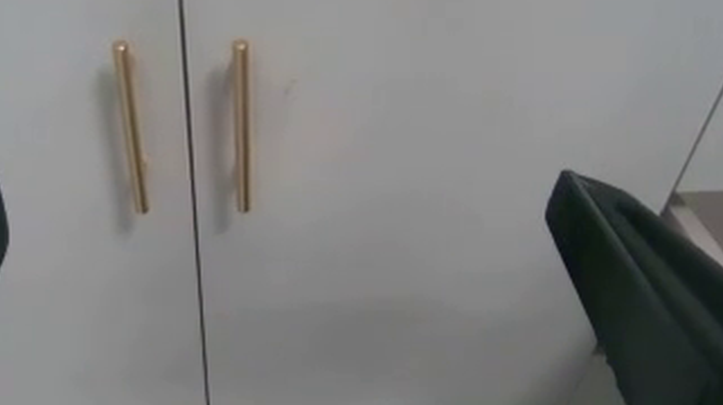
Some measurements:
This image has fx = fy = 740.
The estimated depth of the double cabinet doors near x=183, y=271 from the camera is sixty-five centimetres.
Ranking pixel x=582, y=361 and pixel x=147, y=165 by depth, the farther comes out as pixel x=582, y=361.
The 3D distance between pixel x=300, y=284 and the double cabinet doors near x=183, y=271 comes to eleven centimetres.
The z-distance from the camera to pixel x=129, y=97 is forty-nine centimetres.
The camera is separated from pixel x=43, y=392 by seventy-four centimetres.
Looking at pixel x=361, y=88 and pixel x=399, y=239, what sits nearer the lens is pixel x=361, y=88.
The camera is separated from pixel x=300, y=284 by sixty-nine centimetres.
